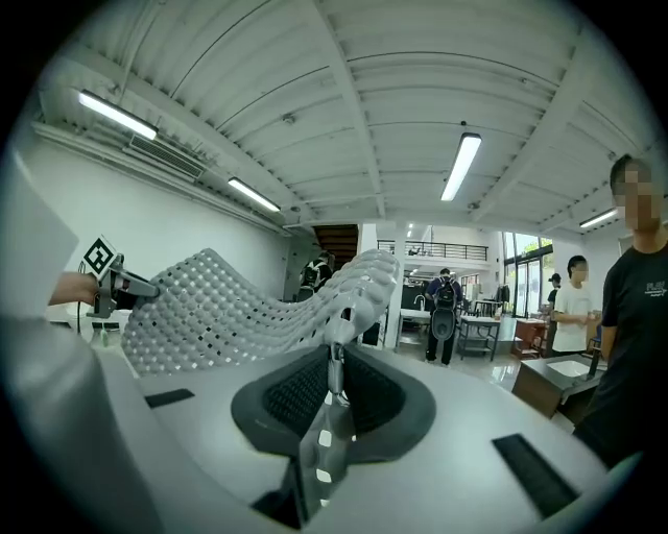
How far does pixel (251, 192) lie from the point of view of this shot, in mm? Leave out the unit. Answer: 2194
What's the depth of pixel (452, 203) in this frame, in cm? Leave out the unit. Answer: 238.3
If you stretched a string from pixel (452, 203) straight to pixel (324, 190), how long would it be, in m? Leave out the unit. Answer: 2.379
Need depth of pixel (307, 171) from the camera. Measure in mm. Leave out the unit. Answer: 2200
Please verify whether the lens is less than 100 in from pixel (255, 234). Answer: No.
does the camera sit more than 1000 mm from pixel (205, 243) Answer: Yes.
